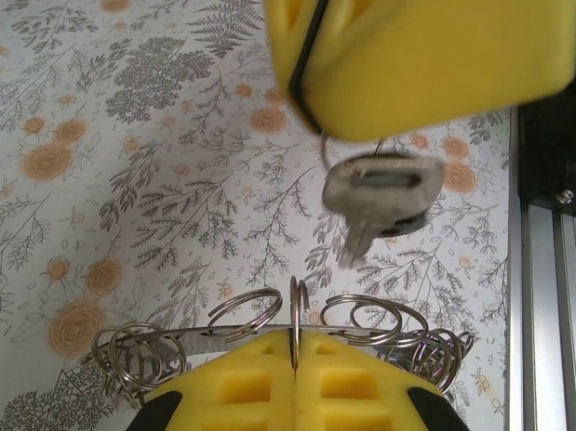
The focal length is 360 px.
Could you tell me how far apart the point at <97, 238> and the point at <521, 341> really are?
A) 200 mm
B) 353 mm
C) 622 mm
B) 353 mm
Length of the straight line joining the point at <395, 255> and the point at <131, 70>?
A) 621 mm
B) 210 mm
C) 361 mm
C) 361 mm
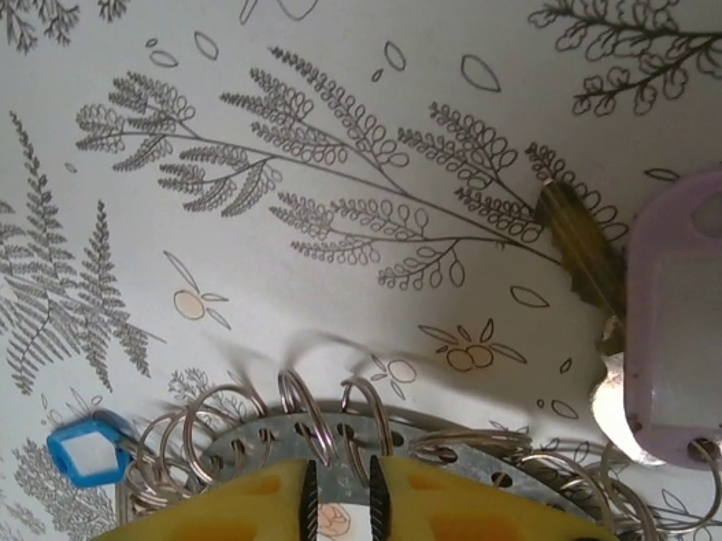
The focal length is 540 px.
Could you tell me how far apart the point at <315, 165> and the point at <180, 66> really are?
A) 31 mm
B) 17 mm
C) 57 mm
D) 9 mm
A) 31 mm
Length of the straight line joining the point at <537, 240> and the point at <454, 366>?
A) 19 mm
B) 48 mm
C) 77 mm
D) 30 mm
D) 30 mm
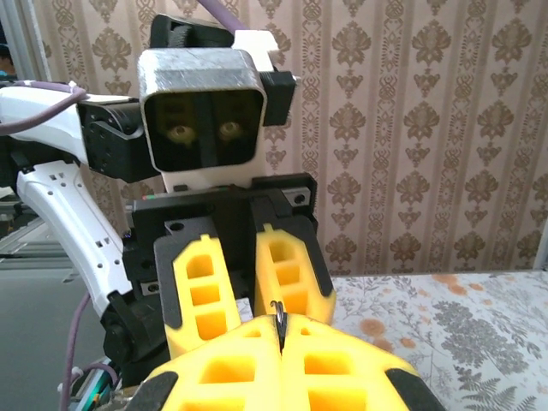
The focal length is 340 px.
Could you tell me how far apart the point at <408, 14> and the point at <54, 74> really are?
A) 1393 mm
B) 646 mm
B) 646 mm
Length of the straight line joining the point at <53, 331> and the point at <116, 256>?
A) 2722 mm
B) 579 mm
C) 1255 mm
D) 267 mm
D) 267 mm
